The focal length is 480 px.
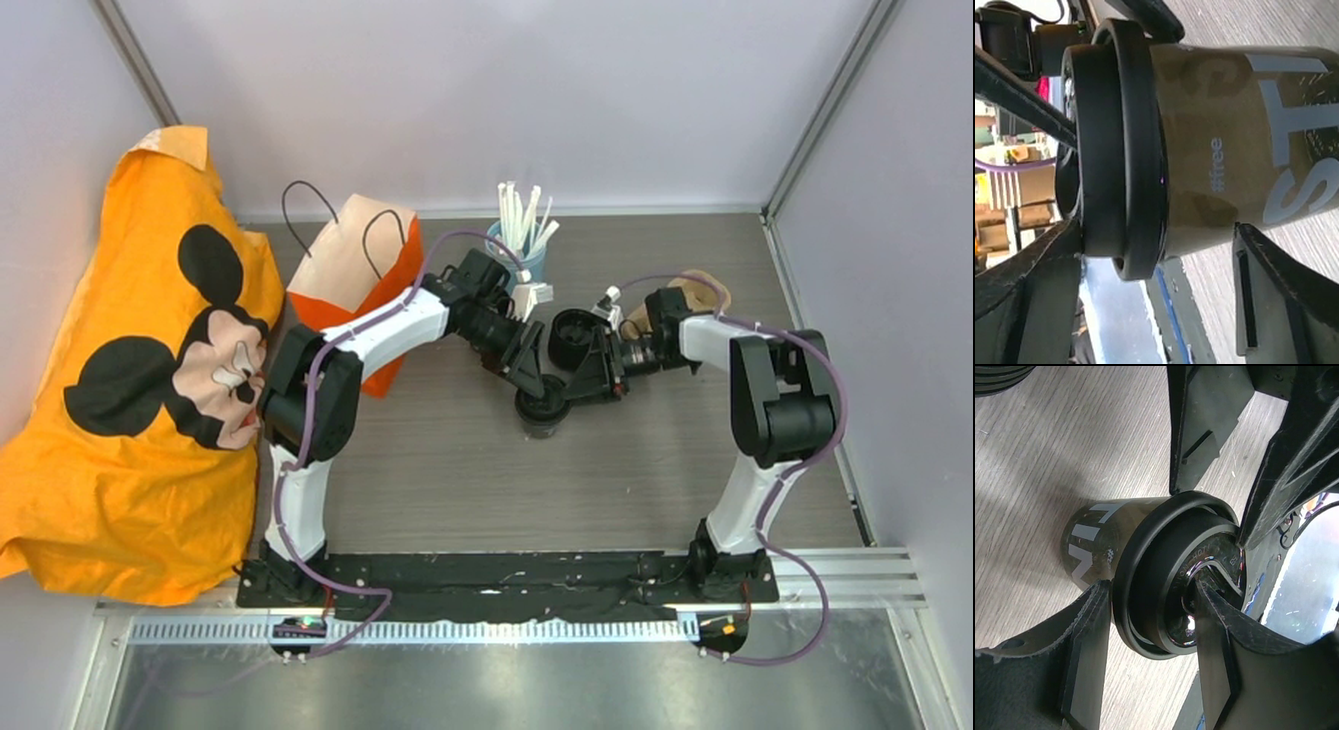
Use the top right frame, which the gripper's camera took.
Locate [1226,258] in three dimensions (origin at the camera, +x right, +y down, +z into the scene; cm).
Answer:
(4.5, 5.0, 31.2)

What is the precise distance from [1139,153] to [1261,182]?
4.2cm

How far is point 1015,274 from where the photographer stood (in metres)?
0.10

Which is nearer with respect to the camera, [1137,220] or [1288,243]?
[1137,220]

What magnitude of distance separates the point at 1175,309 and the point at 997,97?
1.049 feet

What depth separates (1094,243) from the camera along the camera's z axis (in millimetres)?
142

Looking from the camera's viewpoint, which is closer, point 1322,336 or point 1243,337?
point 1322,336

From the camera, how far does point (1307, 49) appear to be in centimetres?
17.4

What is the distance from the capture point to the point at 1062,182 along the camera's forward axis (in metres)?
0.18

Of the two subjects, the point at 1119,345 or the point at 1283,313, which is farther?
the point at 1119,345

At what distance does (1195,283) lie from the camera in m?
0.37

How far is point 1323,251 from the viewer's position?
0.21m

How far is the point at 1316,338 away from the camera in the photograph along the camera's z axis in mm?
65

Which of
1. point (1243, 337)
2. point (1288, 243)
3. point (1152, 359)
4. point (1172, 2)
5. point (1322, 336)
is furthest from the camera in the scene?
point (1152, 359)

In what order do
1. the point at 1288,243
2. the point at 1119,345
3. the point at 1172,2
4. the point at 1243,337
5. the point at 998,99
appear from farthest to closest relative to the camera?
the point at 1119,345 > the point at 1172,2 > the point at 1288,243 > the point at 998,99 > the point at 1243,337

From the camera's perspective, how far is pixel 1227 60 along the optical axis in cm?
14.7

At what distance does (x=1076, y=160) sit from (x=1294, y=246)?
121mm

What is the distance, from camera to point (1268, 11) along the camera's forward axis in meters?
0.23

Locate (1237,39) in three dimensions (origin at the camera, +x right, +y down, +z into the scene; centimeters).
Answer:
(4.4, -7.9, 26.3)

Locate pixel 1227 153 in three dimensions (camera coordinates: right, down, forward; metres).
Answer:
(0.020, -0.008, 0.137)

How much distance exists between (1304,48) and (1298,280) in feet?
0.35

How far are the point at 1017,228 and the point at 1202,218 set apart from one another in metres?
3.86

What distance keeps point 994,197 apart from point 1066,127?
0.83m
